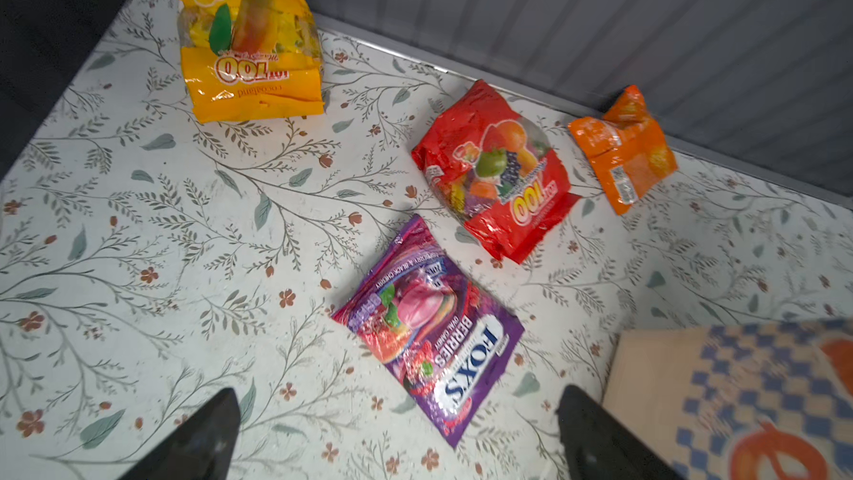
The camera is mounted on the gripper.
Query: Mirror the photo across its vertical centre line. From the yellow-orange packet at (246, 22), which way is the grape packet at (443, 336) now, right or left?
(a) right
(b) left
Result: b
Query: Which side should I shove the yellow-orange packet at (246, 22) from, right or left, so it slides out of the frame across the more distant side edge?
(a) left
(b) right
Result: a
